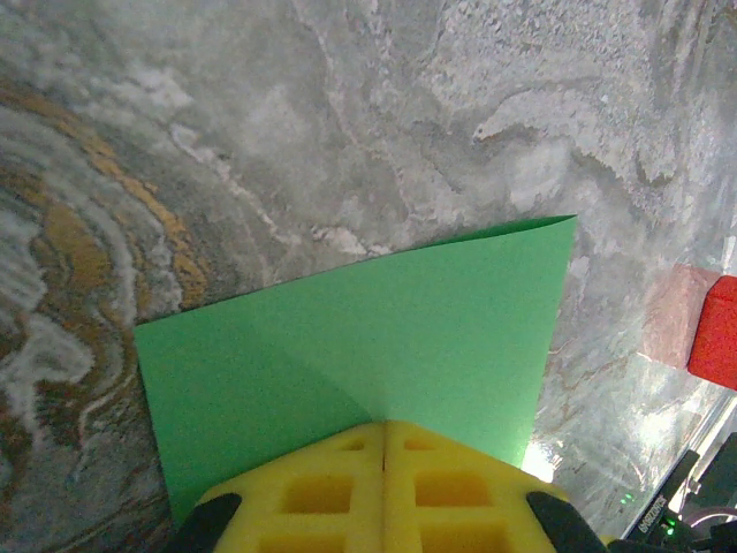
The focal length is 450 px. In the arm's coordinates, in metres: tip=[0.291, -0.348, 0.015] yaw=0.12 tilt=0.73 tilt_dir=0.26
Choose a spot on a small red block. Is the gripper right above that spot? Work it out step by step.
Small red block: pixel (716, 332)
Spot straight below the gripper: (378, 445)
Error right in the picture: about 0.258 m
Error up in the picture: about -0.058 m, ignoring height (the point only appears above the landing spot because of the viewpoint)
Picture right, in the arm's axes = (cos(yaw), sin(yaw)) = (cos(0.12), sin(0.12)) = (0.993, 0.120)
Picture up, in the arm's axes = (-sin(yaw), cos(yaw)) = (-0.120, 0.993)
Move = error right * picture right + error up * picture up = 0.258 * (0.993, 0.120) + (-0.058) * (-0.120, 0.993) = (0.263, -0.027) m
Goal = tip + move = (0.291, -0.348) + (0.263, -0.027) = (0.554, -0.375) m
Distance to move = sqrt(0.263^2 + (-0.027)^2) = 0.264 m
Lined up (within 0.02 m)? 0.264 >= 0.02, so no
